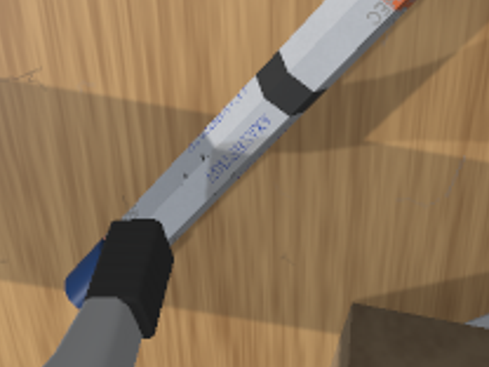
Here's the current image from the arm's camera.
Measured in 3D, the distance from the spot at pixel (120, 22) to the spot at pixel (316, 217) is 0.053 meters.
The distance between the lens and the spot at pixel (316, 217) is 0.149 meters.
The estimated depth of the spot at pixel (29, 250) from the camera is 0.165 meters.
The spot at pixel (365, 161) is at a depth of 0.139 meters.
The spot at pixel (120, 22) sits 0.130 meters from the camera.
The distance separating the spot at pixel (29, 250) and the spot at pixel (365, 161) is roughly 0.073 meters.
